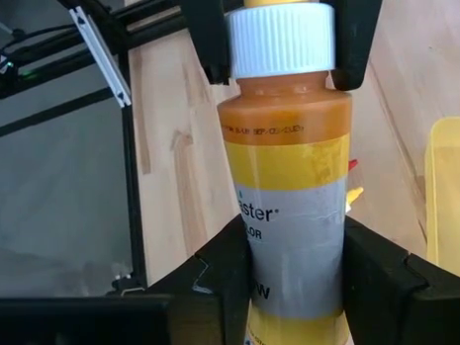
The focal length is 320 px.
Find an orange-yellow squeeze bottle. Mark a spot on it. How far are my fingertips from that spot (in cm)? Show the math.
Where the fingertips would meet: pixel (298, 230), depth ≈ 10.9 cm
Orange-yellow squeeze bottle: pixel (285, 122), depth ≈ 6.7 cm
Ahead = object depth - fingertip depth = 6.7 - 10.9 = -4.2 cm
Right of the fingertips ≈ -0.7 cm
Down from the fingertips ≈ -3.0 cm
Total distance = √(ahead² + right² + down²) = √((-4.2)² + (-0.7)² + (-3.0)²) = 5.2 cm
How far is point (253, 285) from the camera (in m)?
0.09
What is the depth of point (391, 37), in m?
0.45
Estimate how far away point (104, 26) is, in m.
0.51
